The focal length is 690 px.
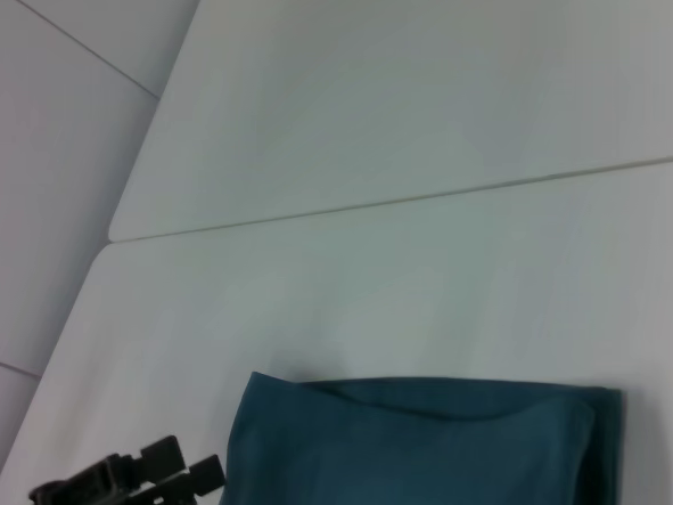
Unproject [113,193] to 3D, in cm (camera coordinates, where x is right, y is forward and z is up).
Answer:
(-28.2, 87.9, 7.5)

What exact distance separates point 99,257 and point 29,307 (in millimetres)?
97

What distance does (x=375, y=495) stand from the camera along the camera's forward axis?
1.321ft

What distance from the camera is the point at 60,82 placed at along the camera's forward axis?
0.835 meters

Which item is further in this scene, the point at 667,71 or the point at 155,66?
the point at 155,66

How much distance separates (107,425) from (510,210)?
425 millimetres

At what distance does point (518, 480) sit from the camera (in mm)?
341

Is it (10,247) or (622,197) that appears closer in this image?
(622,197)

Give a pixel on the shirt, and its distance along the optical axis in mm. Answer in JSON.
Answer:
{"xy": [429, 455], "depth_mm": 387}

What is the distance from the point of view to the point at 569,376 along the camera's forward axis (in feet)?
1.165

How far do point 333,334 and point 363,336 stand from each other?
30 millimetres

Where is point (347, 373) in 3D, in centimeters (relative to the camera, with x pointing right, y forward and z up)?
(0.8, 46.2, -8.1)

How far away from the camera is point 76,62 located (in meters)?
0.848

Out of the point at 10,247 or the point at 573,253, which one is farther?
the point at 10,247

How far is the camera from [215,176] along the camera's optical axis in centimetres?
71.1

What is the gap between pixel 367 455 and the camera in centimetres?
41.9

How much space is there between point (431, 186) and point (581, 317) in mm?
159

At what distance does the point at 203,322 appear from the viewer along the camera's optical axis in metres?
0.609
